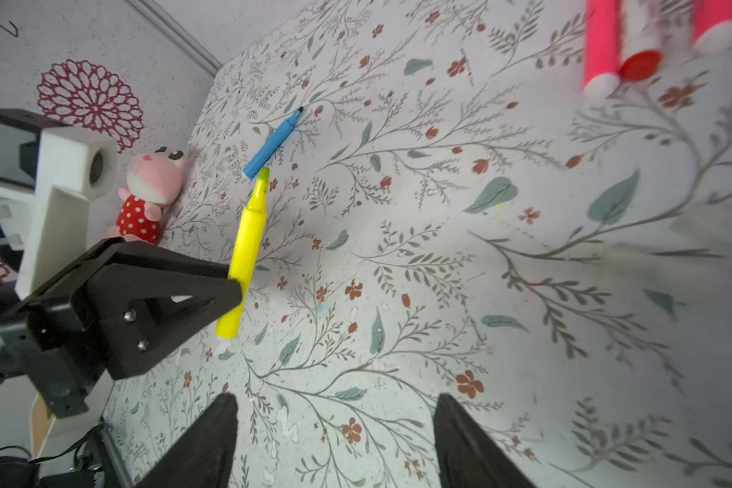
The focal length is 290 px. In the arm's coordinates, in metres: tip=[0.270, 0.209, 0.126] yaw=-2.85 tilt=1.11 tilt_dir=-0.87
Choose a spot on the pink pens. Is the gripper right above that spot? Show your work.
Pink pens: pixel (601, 40)
Where the gripper would land: (450, 410)
Offset right in the picture ≈ 0.133 m
Offset up in the picture ≈ 0.180 m
Picture right, in the arm's axes = (cos(yaw), sin(yaw)) = (cos(-2.85), sin(-2.85)) = (-0.958, -0.287)
Picture up, in the arm's axes = (-sin(yaw), cos(yaw)) = (0.287, -0.958)
Move = offset right * picture right + offset up * picture up = 0.133 * (-0.958, -0.287) + 0.180 * (0.287, -0.958) = (-0.076, -0.211) m
New position = tip + move = (0.270, 0.209) + (-0.076, -0.211) = (0.194, -0.002) m
Distance to move = sqrt((-0.076)^2 + (-0.211)^2) = 0.224 m
Lined up (within 0.02 m)? 0.224 >= 0.02, so no
